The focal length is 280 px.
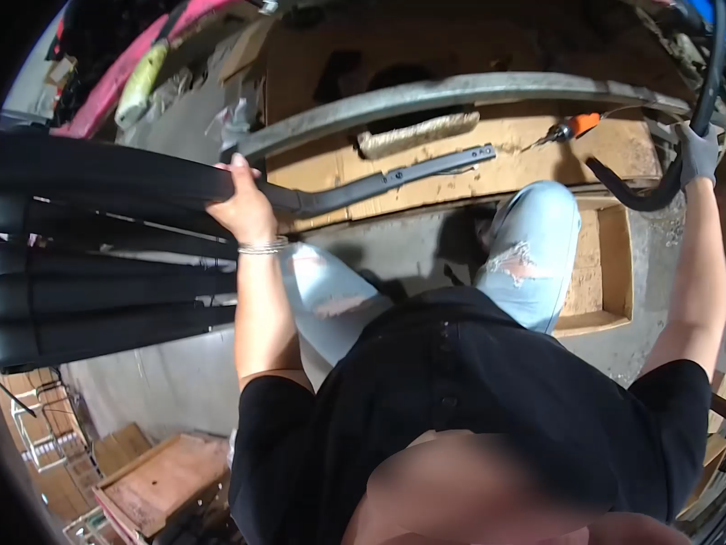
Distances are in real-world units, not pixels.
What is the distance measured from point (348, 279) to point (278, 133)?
305 millimetres

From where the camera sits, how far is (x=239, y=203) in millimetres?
284

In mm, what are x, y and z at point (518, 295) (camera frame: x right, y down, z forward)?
(235, 35, 379)

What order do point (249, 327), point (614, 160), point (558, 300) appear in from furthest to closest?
1. point (614, 160)
2. point (558, 300)
3. point (249, 327)

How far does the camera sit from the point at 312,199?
53.5 centimetres

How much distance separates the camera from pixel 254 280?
31.8 centimetres

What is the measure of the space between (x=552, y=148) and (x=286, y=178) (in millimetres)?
617

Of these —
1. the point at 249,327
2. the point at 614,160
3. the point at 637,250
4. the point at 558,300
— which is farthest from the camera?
the point at 637,250

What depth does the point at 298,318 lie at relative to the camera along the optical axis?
0.491 meters

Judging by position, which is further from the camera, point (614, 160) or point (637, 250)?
point (637, 250)

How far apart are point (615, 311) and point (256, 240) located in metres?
0.947

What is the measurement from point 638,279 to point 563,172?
61.3cm

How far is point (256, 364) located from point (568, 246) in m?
0.451

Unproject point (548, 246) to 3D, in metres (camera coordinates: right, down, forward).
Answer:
(0.256, -0.038, 0.329)

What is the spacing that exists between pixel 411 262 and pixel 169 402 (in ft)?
4.684

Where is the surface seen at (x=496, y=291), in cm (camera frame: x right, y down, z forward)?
(21.3, 3.0, 41.4)

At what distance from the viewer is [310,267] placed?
20.20 inches

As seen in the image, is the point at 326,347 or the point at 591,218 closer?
the point at 326,347

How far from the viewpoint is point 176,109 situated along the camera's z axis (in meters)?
1.095

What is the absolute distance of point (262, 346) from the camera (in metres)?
0.316

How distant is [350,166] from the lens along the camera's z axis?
1.908ft

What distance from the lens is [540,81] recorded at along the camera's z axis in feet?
1.066

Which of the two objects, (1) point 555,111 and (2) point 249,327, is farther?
(1) point 555,111
